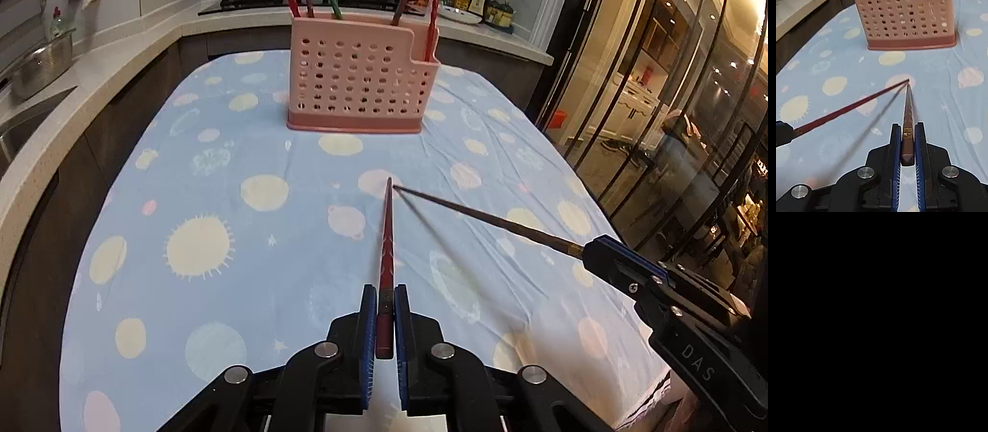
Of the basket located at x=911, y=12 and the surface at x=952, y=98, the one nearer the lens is the surface at x=952, y=98.
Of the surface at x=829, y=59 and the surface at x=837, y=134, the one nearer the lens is the surface at x=837, y=134.
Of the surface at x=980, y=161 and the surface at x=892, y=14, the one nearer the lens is the surface at x=980, y=161.
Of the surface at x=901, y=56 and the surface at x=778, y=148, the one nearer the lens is the surface at x=778, y=148.
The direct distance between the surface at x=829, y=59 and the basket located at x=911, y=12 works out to 8.2 inches.
